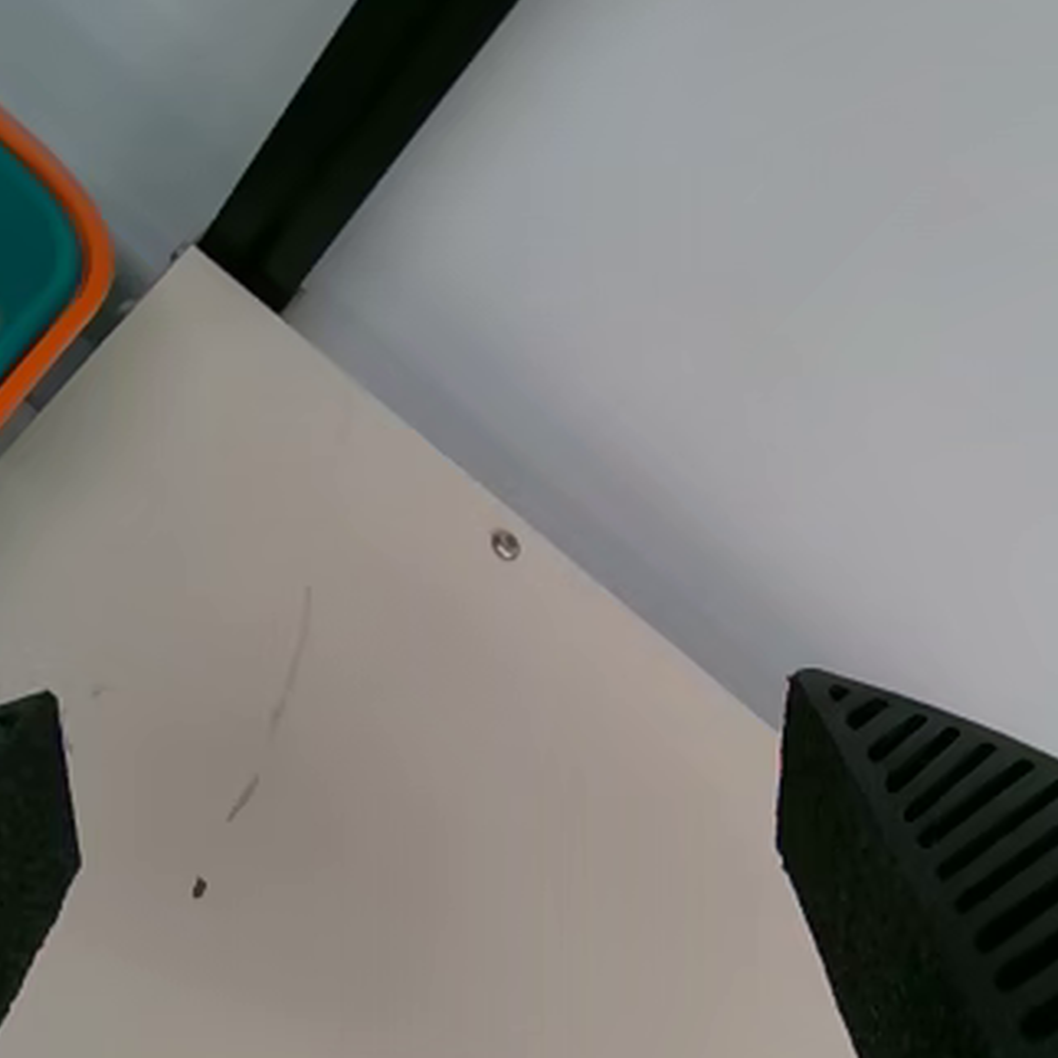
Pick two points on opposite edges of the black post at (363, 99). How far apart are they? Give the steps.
Actual size ≈ 4.0 cm
Endpoints: (316, 64), (410, 135)
Apparent size = √((410 − 316)² + (135 − 64)²) = 118 px
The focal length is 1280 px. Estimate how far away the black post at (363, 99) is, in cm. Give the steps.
Depth = focal length × actual size / apparent size = 1280 × 4.0 / 118 = 43.4 cm
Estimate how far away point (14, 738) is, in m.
0.12
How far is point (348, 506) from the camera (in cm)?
50.2
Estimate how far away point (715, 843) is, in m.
0.56
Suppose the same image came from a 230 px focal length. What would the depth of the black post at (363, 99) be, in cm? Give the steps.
Depth = focal length × actual size / apparent size = 230 × 4.0 / 118 = 7.8 cm
